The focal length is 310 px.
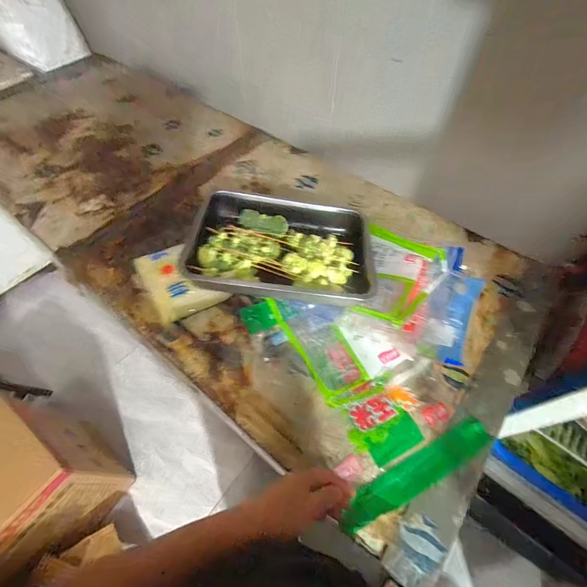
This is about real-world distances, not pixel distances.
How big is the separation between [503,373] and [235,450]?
3.743 ft

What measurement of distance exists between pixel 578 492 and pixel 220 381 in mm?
995

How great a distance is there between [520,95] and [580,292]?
0.628 meters

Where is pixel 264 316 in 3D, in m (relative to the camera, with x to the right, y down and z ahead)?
(-0.067, 0.052, 0.711)

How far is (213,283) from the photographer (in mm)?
676

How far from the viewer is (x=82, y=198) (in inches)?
35.51

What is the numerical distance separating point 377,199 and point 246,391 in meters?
0.676

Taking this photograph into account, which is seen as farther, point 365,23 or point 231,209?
point 365,23

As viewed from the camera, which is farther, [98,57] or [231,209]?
[98,57]

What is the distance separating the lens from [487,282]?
714mm

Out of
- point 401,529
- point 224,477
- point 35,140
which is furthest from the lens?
point 224,477

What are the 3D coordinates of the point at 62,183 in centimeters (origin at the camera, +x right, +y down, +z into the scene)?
(-69.7, -33.1, 94.0)

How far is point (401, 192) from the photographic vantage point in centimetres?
115.4

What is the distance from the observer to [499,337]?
66.4 cm

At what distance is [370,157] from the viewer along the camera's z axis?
1138 mm

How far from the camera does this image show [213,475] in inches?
51.36

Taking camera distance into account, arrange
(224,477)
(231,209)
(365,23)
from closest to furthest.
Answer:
1. (231,209)
2. (365,23)
3. (224,477)

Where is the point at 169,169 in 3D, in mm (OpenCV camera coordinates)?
(-387, -387, 970)

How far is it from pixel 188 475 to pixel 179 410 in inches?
10.52

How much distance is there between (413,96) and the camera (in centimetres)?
100.7

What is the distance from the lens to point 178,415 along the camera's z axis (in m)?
1.385

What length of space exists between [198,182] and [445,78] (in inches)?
32.37

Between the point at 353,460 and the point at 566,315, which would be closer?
the point at 353,460
